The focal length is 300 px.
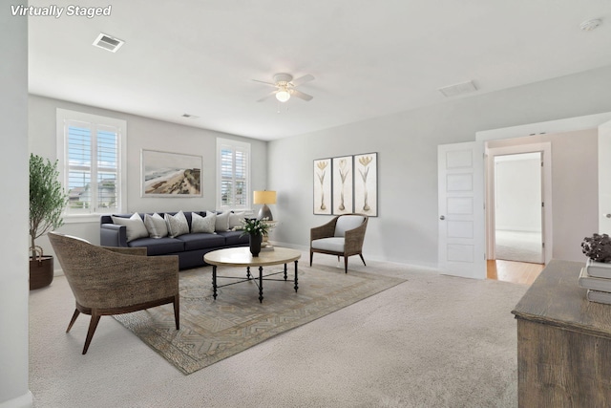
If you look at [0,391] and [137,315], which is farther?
[137,315]

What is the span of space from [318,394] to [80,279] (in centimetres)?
189

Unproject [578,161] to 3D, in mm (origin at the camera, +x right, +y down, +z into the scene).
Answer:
(4497, -693, 4969)

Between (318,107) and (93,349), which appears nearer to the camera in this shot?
(93,349)

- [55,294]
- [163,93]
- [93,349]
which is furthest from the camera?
[163,93]

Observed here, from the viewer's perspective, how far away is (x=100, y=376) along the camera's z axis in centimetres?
194

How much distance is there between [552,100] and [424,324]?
3406 millimetres

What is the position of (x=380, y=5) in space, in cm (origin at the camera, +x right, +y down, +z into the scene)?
(60, -160, 243)

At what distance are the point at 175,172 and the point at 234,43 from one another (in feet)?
12.0

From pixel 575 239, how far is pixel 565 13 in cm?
395

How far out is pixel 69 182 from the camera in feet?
15.5

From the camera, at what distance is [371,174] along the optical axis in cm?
573

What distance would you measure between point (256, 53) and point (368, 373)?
122 inches

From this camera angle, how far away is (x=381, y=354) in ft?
7.23

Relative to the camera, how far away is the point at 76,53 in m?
3.21

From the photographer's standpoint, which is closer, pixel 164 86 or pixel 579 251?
pixel 164 86

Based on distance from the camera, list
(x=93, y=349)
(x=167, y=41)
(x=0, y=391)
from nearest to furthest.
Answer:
(x=0, y=391) → (x=93, y=349) → (x=167, y=41)

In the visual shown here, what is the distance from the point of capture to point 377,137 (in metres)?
5.66

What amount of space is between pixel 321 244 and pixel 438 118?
9.23 feet

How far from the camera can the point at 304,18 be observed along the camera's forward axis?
2.59m

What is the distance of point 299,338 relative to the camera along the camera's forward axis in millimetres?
2471

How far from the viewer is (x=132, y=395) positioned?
5.76 ft

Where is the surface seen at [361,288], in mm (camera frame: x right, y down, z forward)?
(712, 1071, 3840)
